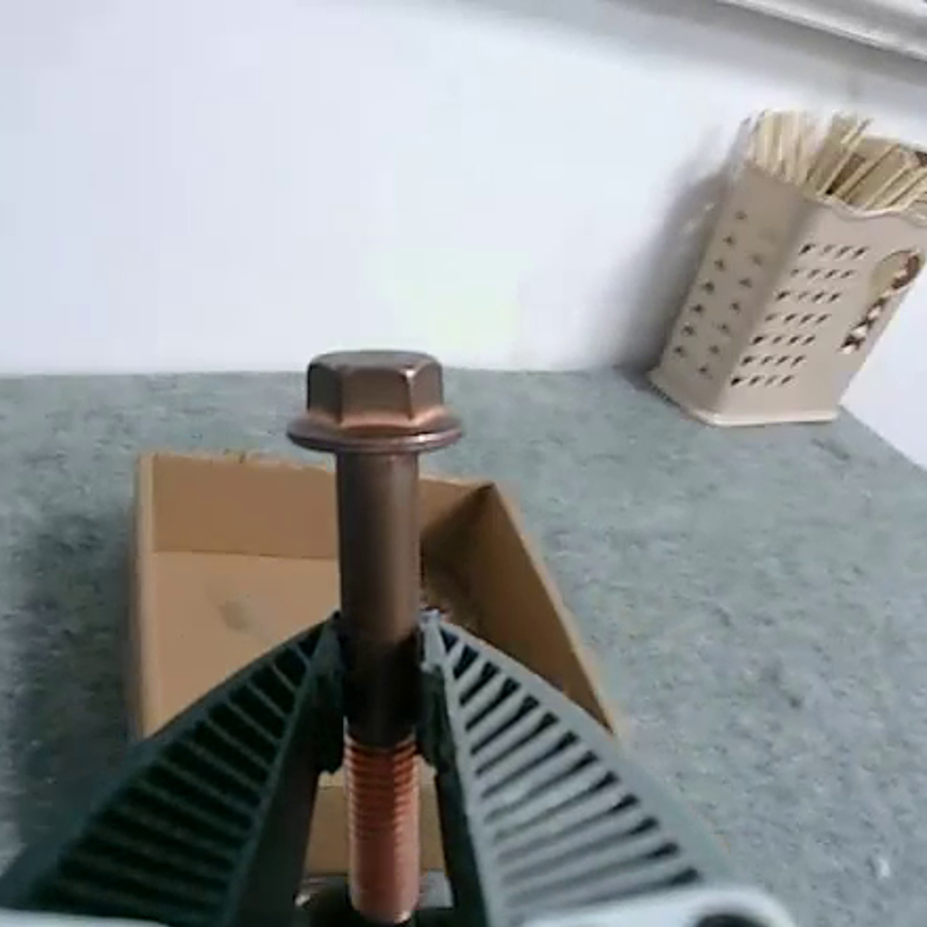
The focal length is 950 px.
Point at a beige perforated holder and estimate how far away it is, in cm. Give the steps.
Location: (786, 298)
Edge pixels: (730, 425), (840, 204)
Apparent size = sqrt((840 - 730)^2 + (425 - 204)^2) = 247 px
Actual size ≈ 15.5 cm
Distance = focal length * actual size / apparent size = 950 * 15.5 / 247 = 59.6 cm
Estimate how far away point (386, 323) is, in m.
0.56
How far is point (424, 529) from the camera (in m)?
0.42
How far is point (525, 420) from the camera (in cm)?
57.9
